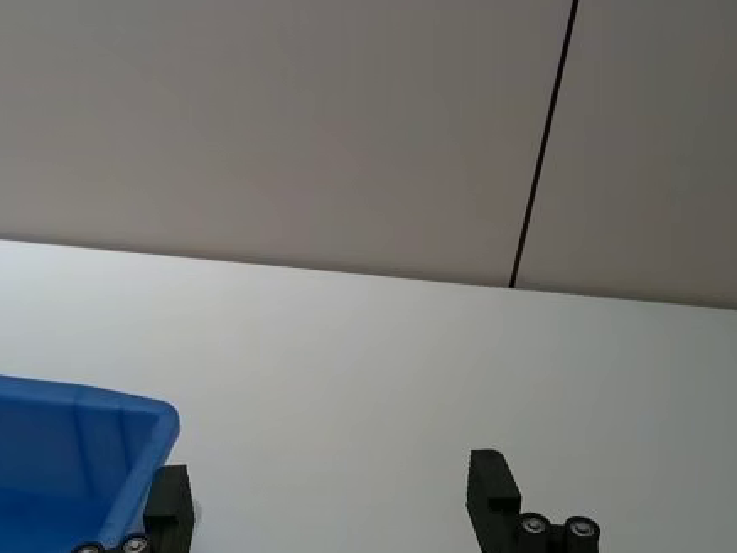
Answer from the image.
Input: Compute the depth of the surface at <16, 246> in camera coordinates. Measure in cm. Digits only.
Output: 55.8
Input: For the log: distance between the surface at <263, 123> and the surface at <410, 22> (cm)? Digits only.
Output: 13.1
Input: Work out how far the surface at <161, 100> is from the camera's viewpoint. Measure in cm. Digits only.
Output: 51.1
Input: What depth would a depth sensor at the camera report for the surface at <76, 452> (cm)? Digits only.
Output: 31.7
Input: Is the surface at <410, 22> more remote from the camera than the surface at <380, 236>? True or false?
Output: False
